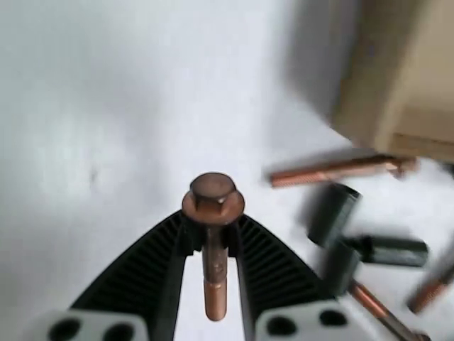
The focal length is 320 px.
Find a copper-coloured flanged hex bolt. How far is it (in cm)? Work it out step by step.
Pixel: (398, 166)
Edges: (271, 175), (416, 164)
Size in the image = √((416 − 271)² + (175 − 164)²) = 145 px
Physical size ≈ 7.2 cm
Depth = focal length × physical size / size in the image = 320 × 7.2 / 145 = 15.9 cm
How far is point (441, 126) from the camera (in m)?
0.165
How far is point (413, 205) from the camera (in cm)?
18.4
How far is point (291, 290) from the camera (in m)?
0.087
